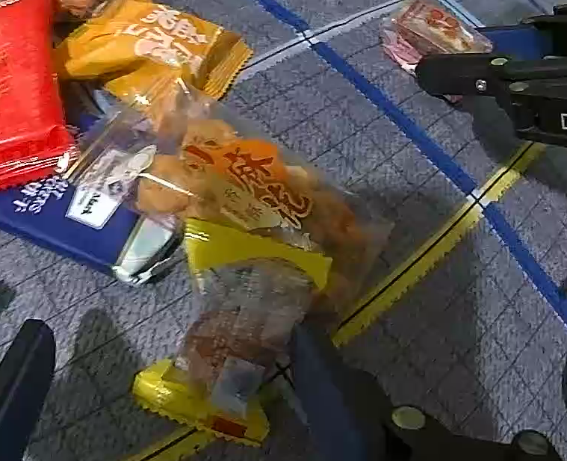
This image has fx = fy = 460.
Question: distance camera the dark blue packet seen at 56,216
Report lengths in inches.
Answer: 5.2

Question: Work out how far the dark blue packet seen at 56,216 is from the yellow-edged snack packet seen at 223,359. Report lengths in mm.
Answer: 69

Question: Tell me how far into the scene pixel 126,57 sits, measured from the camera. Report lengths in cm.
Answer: 15.6

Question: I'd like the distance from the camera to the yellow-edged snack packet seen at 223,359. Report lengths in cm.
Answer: 11.5

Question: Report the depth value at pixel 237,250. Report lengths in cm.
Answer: 12.6

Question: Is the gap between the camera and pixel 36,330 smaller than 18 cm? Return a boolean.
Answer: true

